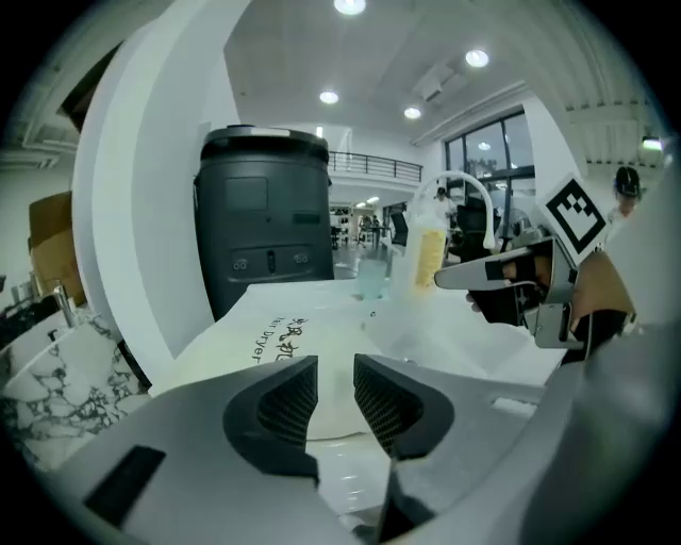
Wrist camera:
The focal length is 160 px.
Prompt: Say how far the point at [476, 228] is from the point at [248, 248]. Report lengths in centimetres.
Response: 219.0 cm

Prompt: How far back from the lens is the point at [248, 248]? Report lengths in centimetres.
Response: 53.2 cm

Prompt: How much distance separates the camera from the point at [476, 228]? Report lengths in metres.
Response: 1.503 m

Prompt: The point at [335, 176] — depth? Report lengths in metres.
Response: 5.302 m

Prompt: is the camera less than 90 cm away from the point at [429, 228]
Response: yes

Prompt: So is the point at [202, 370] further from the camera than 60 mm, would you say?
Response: yes

